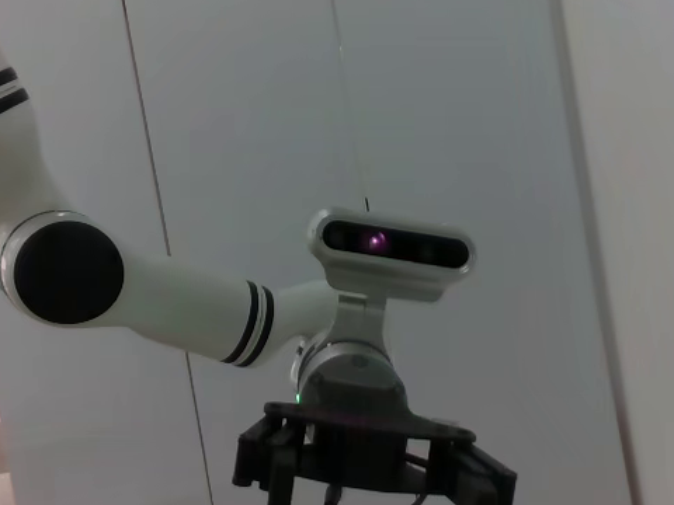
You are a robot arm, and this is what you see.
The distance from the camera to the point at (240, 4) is 151 cm.
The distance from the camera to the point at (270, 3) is 151 cm.
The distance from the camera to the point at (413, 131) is 150 cm.
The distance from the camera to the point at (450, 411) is 152 cm.
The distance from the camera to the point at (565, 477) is 150 cm.
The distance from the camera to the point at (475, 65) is 149 cm.
